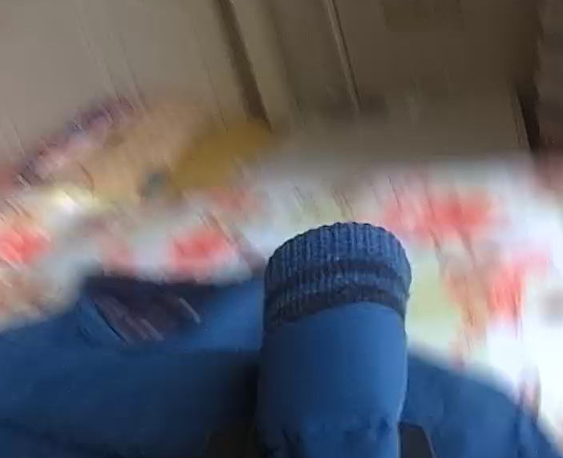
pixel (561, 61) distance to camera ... 66.4 cm.
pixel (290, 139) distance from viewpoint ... 112.1 cm.
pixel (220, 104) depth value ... 129.9 cm.
